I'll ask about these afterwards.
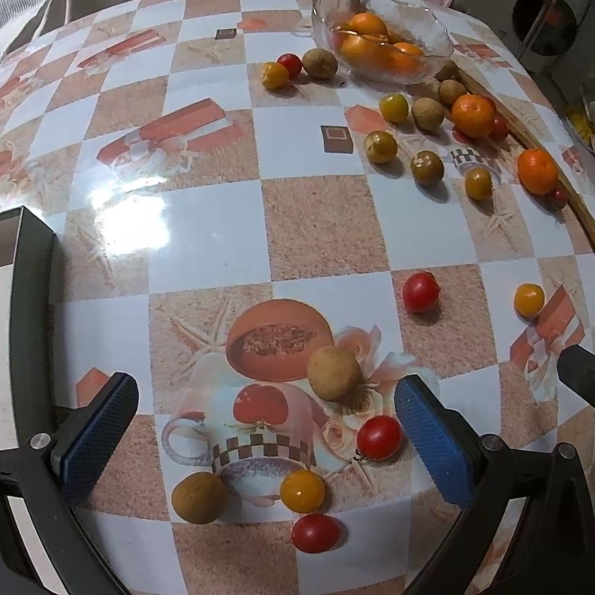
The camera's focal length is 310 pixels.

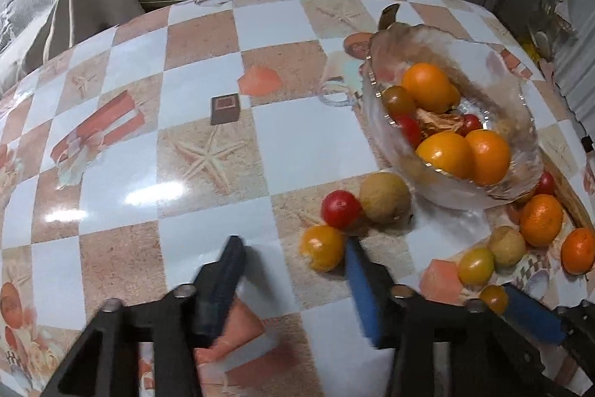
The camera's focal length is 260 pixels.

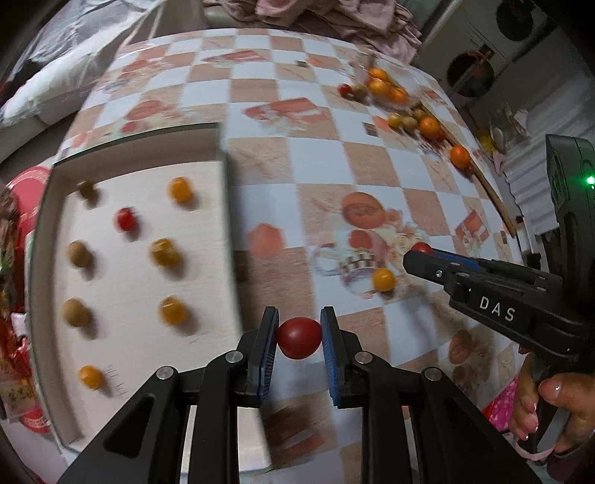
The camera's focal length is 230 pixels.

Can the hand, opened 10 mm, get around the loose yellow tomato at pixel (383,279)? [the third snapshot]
no
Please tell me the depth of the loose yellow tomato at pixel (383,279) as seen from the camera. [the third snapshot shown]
Somewhere near 195 mm.
